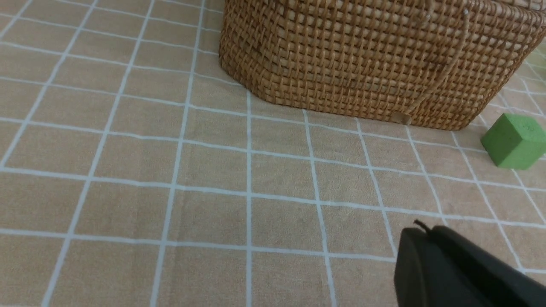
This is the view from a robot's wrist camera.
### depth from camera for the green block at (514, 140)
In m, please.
Roughly 0.329 m.

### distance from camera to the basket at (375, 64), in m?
Roughly 0.296 m.

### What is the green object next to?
The green object is on the tiled surface next to a brown woven basket.

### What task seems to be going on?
It isn't clear from this one photo, but the robot may be about to pick up the green block, perhaps to put it in the basket.

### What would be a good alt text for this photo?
A brown woven basket and a small green block on a beige tiled surface, with a dark gripper part at the lower right edge.

